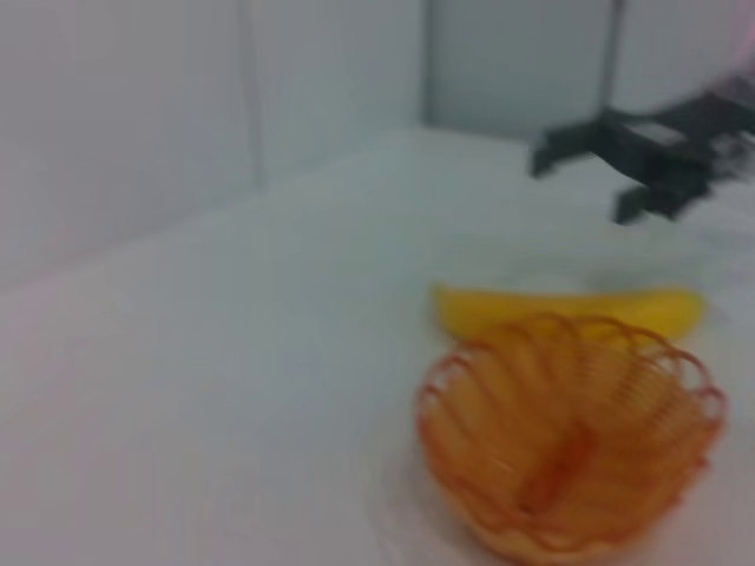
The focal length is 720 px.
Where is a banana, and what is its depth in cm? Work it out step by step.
Pixel: (669, 313)
Endpoints: (436, 312), (702, 315)
Span in the image = √((702 − 436)² + (315 − 312)²) = 266 px
True span ≈ 17.8 cm
Depth = focal length × true span / span in the image = 720 × 17.8 / 266 = 48.2 cm
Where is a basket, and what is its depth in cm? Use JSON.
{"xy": [568, 429], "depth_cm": 37.4}
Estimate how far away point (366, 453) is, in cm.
37.1
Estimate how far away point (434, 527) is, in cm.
32.5
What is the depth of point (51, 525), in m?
0.325
